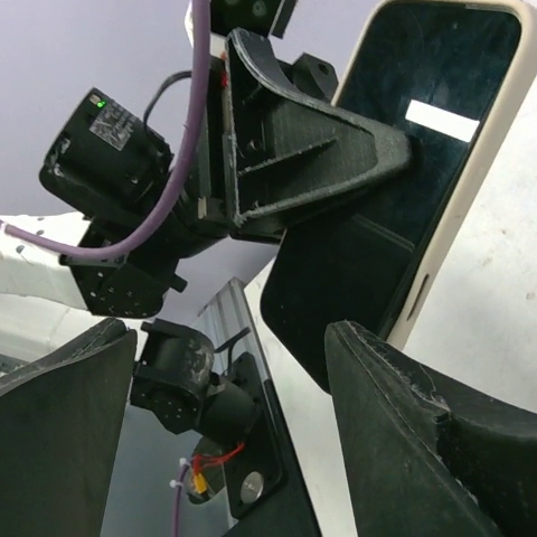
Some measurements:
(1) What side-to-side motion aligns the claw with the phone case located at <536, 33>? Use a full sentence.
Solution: I need to move sideways to line up with the phone case located at <536, 33>, and the move is 93 millimetres right.
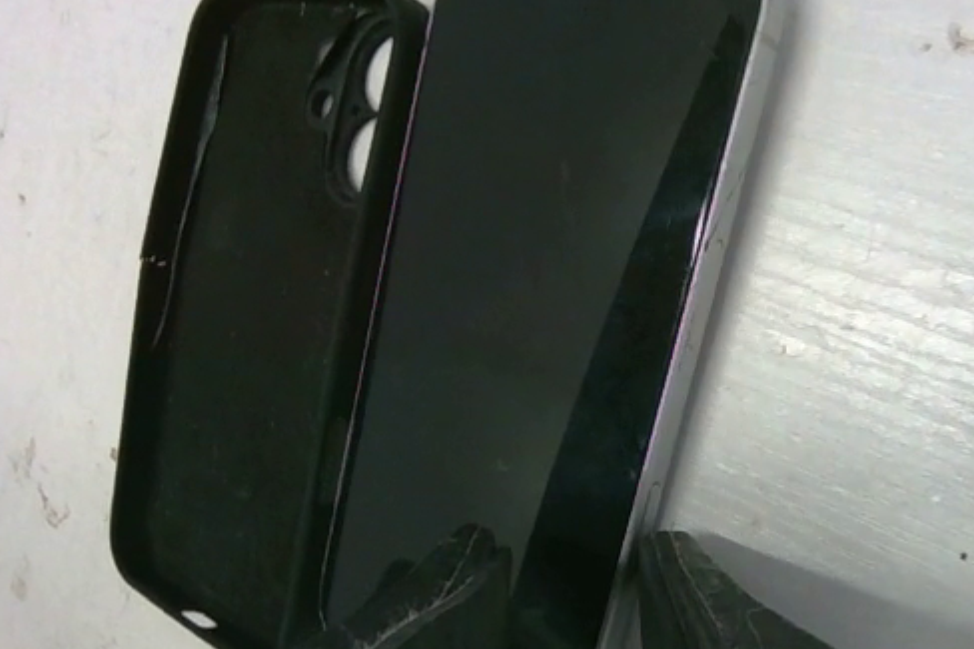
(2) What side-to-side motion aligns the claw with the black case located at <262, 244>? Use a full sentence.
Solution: I need to move sideways to line up with the black case located at <262, 244>, and the move is 73 millimetres left.
